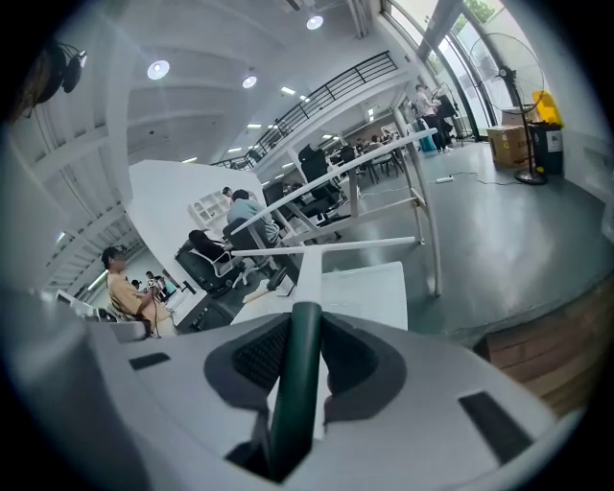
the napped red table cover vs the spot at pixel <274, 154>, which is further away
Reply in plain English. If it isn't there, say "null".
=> null
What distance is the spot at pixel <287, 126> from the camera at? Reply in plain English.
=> From where the picture was taken, the spot at pixel <287, 126> is about 478cm away.
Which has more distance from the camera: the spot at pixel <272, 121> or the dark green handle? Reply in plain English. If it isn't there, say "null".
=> Of the two, the dark green handle and the spot at pixel <272, 121>, the farther is the spot at pixel <272, 121>.
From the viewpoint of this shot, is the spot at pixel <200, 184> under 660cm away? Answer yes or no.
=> yes
